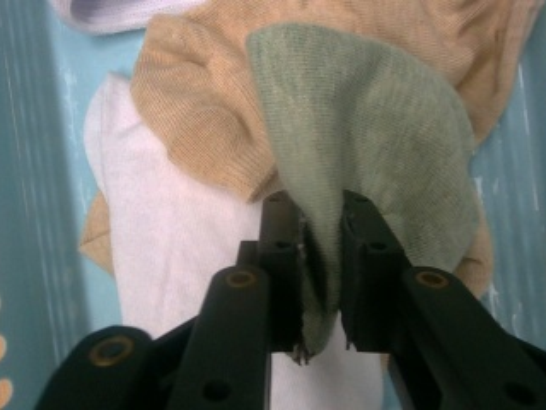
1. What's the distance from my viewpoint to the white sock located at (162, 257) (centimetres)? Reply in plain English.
I'd estimate 11.6 centimetres.
